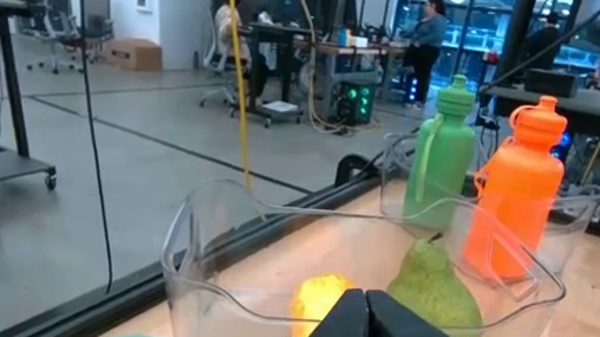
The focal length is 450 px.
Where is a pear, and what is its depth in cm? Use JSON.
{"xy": [439, 290], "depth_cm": 31.9}
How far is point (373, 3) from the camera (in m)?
4.724
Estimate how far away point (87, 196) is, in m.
2.458
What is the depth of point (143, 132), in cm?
354.7
